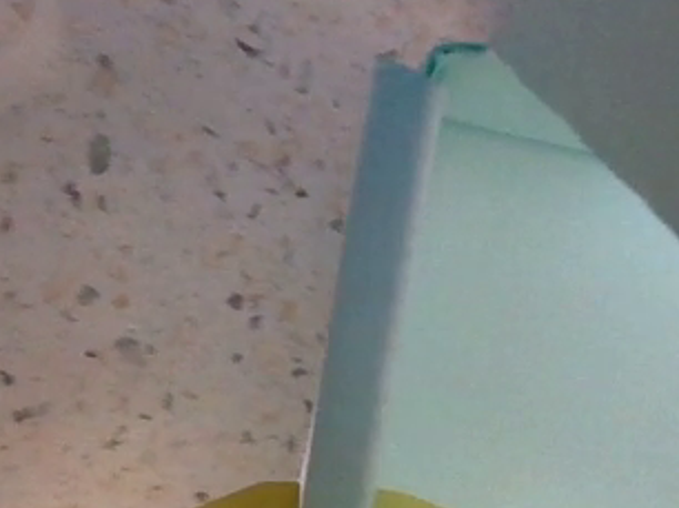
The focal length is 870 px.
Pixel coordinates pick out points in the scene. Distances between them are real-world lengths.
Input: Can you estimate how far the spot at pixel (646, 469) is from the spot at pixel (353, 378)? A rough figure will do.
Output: Somewhere around 10 cm.
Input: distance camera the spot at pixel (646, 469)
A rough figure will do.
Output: Close to 16 cm.
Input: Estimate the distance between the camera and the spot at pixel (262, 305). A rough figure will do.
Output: Roughly 13 cm.
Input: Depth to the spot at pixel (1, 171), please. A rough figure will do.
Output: Approximately 12 cm.
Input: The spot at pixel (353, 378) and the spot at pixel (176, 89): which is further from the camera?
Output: Looks like the spot at pixel (176, 89).
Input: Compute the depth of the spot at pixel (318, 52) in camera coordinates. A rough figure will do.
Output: I'd say 13 cm.
